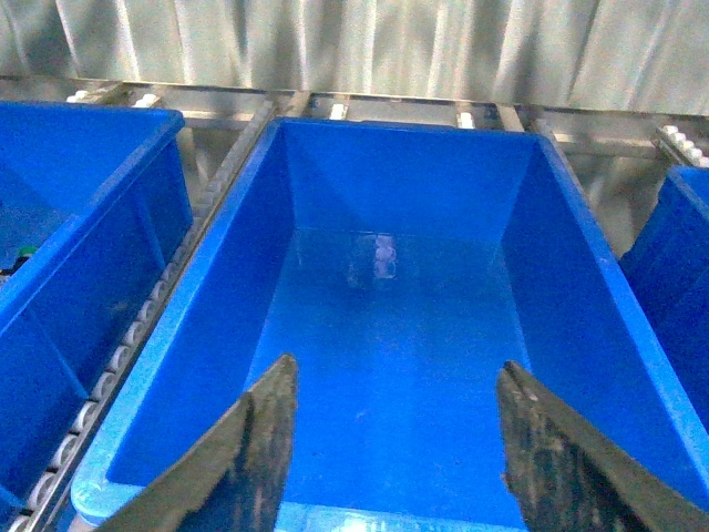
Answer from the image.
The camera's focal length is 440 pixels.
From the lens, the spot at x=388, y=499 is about 15.2 inches away.
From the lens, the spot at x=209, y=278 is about 14.9 inches away.
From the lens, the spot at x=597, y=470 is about 2.6 inches away.
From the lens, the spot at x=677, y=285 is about 18.5 inches away.
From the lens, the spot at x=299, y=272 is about 24.6 inches away.
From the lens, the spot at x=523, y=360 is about 20.0 inches away.
